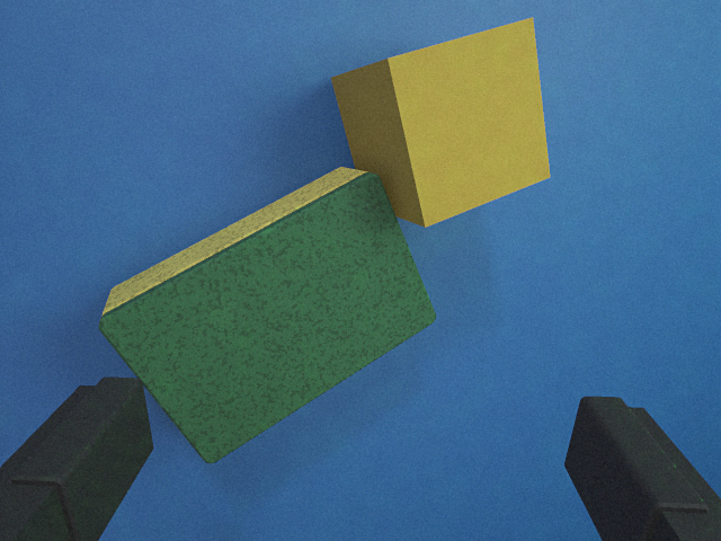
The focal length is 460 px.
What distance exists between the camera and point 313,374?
0.533 ft

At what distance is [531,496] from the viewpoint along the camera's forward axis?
10.99 inches

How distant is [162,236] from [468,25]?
143mm

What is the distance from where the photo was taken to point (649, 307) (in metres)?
0.273

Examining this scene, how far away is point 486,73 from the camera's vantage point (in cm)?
13.8

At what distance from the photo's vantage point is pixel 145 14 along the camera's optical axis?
0.144 m

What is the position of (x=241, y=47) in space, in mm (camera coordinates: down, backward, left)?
(-75, -156, 40)

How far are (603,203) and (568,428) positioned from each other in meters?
0.134

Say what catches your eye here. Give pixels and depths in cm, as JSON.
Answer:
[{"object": "cube", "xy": [450, 122], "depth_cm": 13.8}, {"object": "sponge", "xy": [270, 310], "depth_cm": 15.0}]

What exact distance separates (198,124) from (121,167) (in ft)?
0.095

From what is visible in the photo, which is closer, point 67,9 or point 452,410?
point 67,9

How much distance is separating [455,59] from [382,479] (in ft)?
0.633

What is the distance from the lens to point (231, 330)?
0.482ft

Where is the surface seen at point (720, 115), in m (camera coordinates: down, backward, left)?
(-0.084, -0.252, -0.196)

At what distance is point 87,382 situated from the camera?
0.547 ft

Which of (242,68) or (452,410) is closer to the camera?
(242,68)

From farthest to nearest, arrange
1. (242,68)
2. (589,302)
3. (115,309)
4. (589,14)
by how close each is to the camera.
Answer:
1. (589,302)
2. (589,14)
3. (242,68)
4. (115,309)

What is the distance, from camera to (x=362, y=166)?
0.174m
